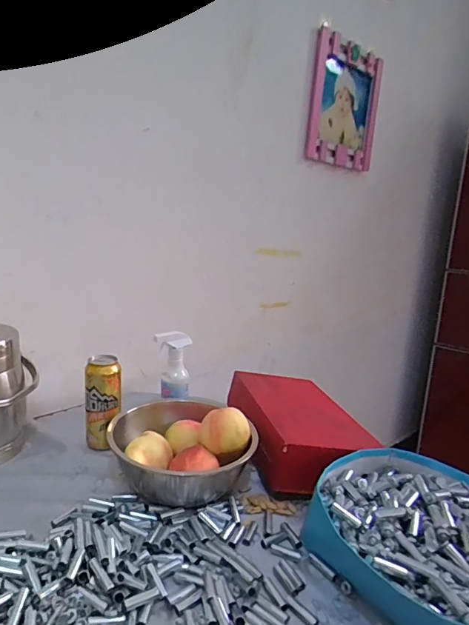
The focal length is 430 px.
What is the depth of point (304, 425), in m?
0.744
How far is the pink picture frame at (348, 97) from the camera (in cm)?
131.4
